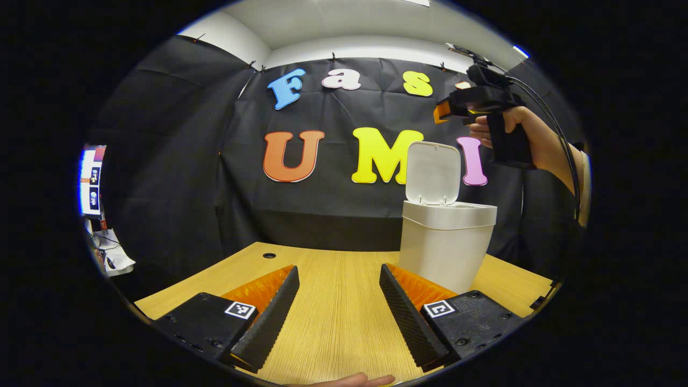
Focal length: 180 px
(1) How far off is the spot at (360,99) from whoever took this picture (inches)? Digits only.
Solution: 28.6
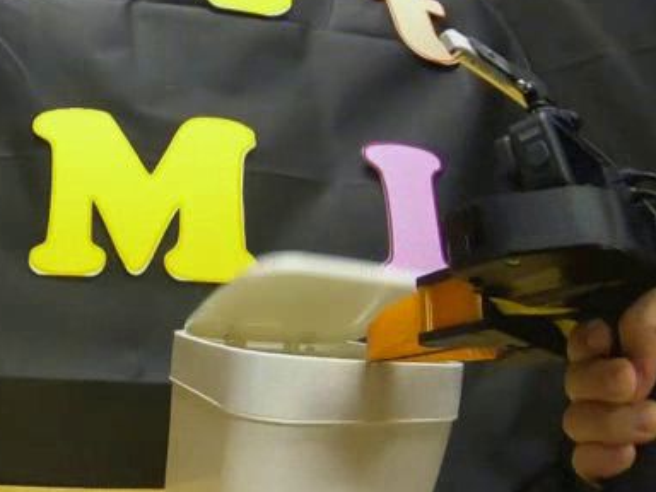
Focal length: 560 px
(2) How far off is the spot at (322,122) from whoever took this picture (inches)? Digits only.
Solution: 38.0
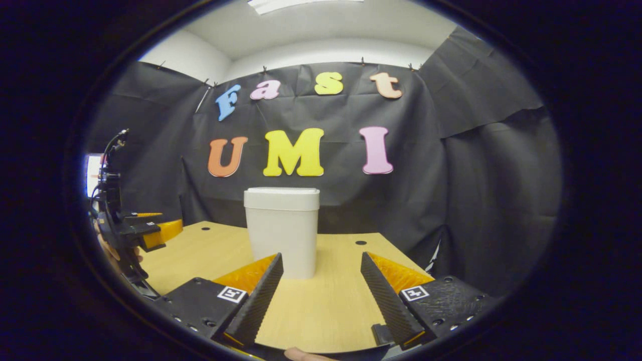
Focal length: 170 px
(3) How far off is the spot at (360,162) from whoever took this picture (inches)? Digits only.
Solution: 32.0
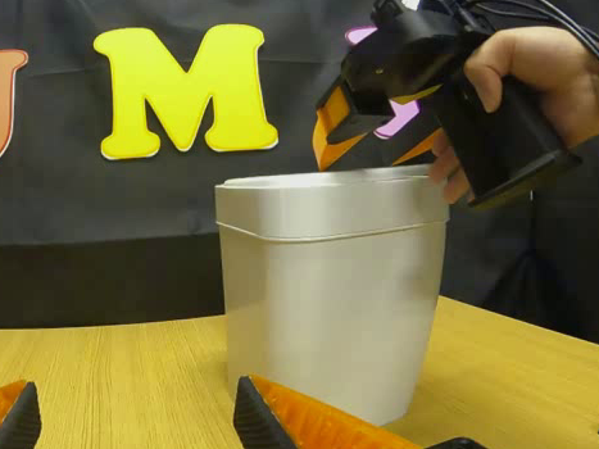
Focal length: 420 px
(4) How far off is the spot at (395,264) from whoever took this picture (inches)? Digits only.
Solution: 12.4
